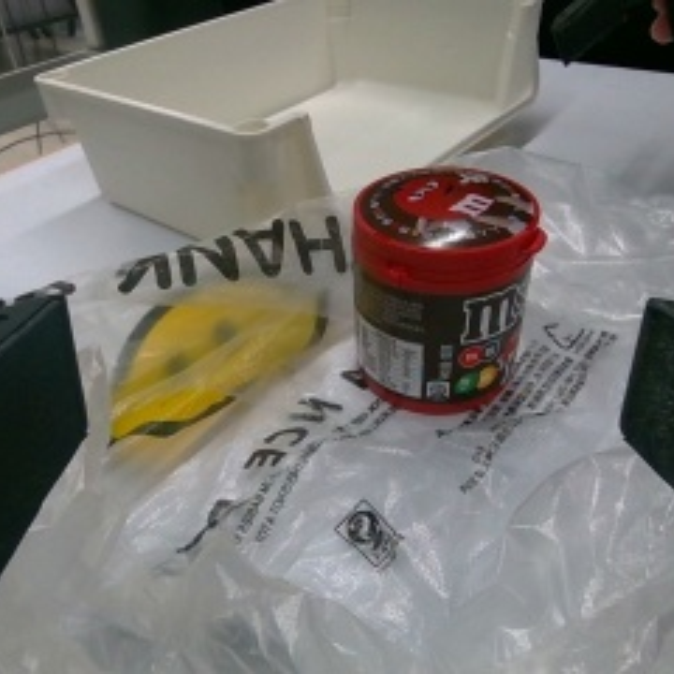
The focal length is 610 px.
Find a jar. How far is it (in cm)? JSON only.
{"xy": [439, 290], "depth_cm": 19.8}
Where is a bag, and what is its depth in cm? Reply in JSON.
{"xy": [391, 563], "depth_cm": 18.5}
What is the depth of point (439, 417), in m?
0.231
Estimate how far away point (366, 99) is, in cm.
52.3
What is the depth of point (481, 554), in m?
0.184
